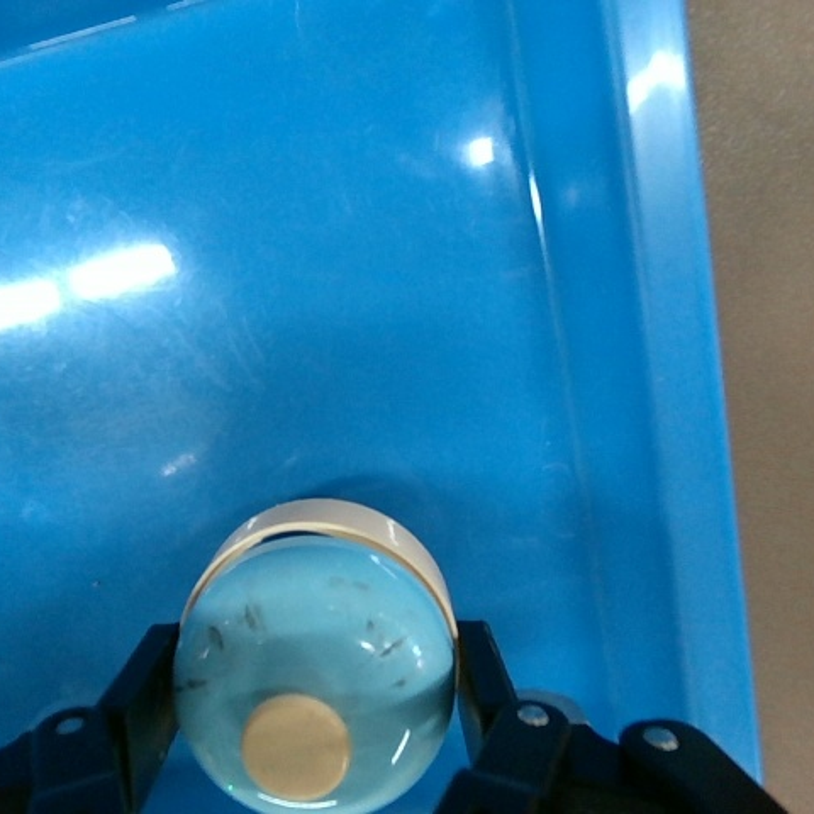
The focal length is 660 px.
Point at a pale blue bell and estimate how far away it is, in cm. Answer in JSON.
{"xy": [316, 636], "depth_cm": 12.1}
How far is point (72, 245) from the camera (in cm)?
15.9
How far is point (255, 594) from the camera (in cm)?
12.5
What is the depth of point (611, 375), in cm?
13.9
